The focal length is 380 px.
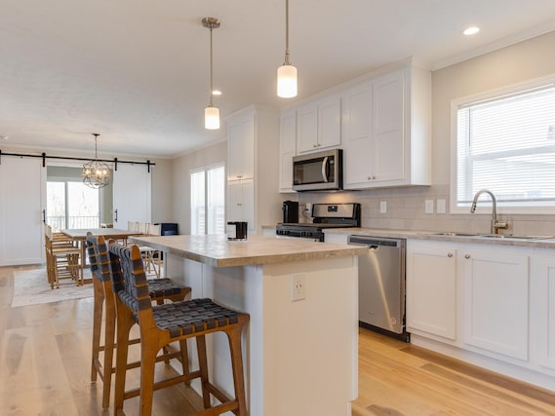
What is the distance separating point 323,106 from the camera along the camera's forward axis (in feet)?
13.3

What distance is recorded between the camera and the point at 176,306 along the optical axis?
5.90ft

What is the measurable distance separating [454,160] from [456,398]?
74.0 inches

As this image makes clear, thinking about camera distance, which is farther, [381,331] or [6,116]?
[6,116]

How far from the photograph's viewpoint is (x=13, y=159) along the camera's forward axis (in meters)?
6.91

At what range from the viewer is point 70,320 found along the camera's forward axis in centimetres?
366

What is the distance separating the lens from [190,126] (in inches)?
220

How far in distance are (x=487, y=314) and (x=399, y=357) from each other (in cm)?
68

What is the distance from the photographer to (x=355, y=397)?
192 centimetres

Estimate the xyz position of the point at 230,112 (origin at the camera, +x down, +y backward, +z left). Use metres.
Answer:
(-1.24, -4.84, 0.61)

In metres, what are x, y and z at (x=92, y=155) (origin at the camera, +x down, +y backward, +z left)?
(-1.11, -7.77, 3.89)

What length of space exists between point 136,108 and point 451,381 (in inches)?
167

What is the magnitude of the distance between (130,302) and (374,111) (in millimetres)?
2781

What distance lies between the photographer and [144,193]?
27.3 feet

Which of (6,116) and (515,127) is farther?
(6,116)

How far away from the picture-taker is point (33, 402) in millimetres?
2084

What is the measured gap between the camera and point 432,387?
233 cm

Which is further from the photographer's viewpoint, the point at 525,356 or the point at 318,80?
the point at 318,80

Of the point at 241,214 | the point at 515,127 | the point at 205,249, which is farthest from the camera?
the point at 241,214

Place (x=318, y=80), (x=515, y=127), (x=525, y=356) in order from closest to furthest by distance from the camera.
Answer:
(x=525, y=356), (x=515, y=127), (x=318, y=80)

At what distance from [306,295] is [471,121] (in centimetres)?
231

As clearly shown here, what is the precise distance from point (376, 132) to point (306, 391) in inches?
97.8

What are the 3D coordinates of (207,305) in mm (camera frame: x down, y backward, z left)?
(471, -1807, 340)
